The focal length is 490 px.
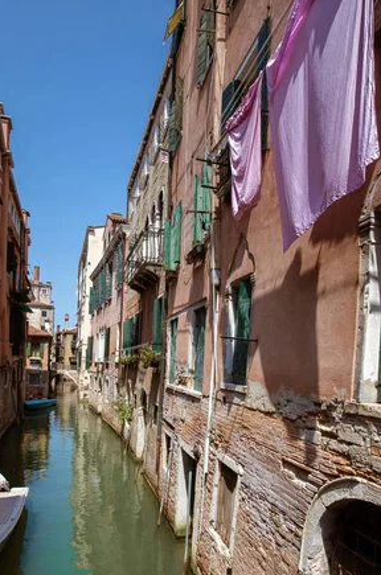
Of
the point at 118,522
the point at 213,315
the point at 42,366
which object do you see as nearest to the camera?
the point at 213,315

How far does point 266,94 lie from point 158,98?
365 inches

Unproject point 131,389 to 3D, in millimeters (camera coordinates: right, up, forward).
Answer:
(-2076, -3579, 17087)

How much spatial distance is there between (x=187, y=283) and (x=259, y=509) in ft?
16.8

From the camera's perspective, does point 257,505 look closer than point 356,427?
No

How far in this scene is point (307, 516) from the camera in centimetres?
427

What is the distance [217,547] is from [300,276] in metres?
4.12

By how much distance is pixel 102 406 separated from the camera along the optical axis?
24943 mm

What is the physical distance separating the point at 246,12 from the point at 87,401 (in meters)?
29.6

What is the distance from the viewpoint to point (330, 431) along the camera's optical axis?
13.2ft

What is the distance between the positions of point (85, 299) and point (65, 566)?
3145cm

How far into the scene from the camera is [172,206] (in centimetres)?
1198

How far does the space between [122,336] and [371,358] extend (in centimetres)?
1649

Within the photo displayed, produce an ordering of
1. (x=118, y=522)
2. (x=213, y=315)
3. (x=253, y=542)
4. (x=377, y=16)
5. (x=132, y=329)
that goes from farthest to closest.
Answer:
(x=132, y=329) > (x=118, y=522) > (x=213, y=315) > (x=253, y=542) > (x=377, y=16)

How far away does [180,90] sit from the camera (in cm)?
1132

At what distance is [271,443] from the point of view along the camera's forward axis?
16.9 ft

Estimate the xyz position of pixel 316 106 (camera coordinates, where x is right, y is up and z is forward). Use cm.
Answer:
(97, 139, 378)

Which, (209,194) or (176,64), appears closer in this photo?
(209,194)

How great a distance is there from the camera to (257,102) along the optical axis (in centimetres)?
566

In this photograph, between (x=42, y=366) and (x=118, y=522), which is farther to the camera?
(x=42, y=366)

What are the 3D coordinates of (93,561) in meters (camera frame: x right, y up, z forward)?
(-1.77, -4.96, 8.79)

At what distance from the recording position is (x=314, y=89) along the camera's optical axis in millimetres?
3818

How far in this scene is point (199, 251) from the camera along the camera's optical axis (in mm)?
8635
